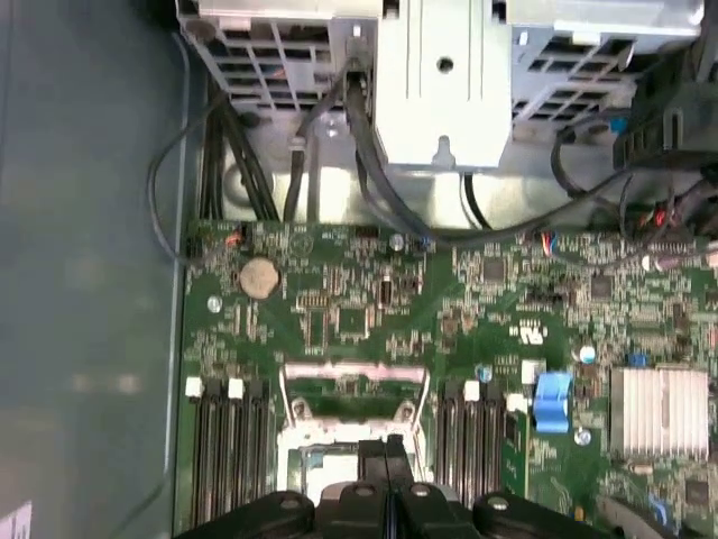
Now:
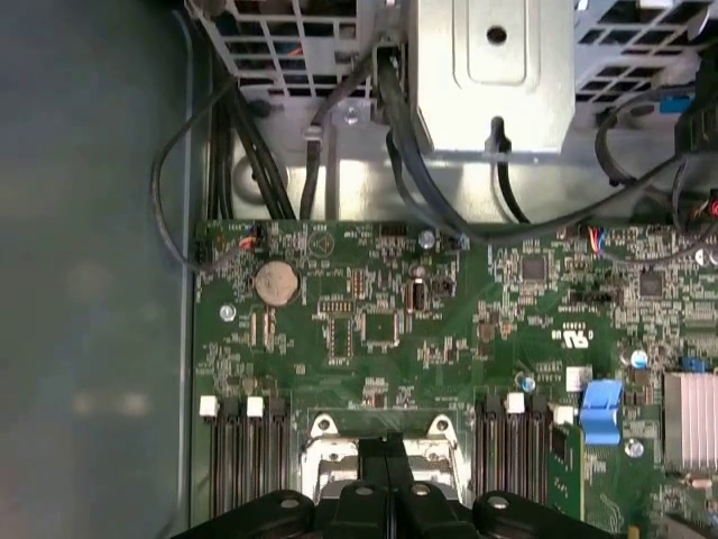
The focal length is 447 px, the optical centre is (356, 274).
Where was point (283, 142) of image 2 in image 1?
[270, 150]
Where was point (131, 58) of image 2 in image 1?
[133, 77]
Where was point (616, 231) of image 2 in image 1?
[570, 238]
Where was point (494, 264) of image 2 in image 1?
[458, 265]
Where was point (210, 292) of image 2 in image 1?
[199, 285]
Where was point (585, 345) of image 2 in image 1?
[539, 341]
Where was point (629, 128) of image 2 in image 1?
[587, 145]
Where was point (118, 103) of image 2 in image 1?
[120, 116]
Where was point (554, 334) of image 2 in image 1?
[512, 330]
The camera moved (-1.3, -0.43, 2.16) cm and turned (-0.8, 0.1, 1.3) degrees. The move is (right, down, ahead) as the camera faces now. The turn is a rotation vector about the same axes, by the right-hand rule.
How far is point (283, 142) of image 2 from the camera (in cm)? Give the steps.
In image 1: (270, 150)
Lens distortion: small
Without the rotation = (270, 150) rotated by (0.8, -0.1, -1.3) degrees = (266, 145)
Parallax in x = 266 − 283 = -17 px
Pixels from centre = 266 − 356 = -90 px
Depth = (focal length × move right − pixels from centre × move ahead) ÷ parallax = (447 × (-1.3) − (-90) × 2.16) ÷ (-17) = (-581.1 − (-194.4)) ÷ (-17) = -386.7 ÷ (-17) = 22.7 cm
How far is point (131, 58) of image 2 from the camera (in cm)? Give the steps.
In image 1: (133, 77)
Lens distortion: small
Without the rotation = (133, 77) rotated by (0.8, -0.1, -1.3) degrees = (126, 74)
Parallax in y = 74 − 58 = 16 px
Pixels from centre = 74 − 274 = -200 px
Depth = (focal length × move down − pixels from centre × move ahead) ÷ parallax = (447 × (-0.43) − (-200) × 2.16) ÷ 16 = (-192.21 − (-432)) ÷ 16 = 239.79 ÷ 16 = 15.0 cm
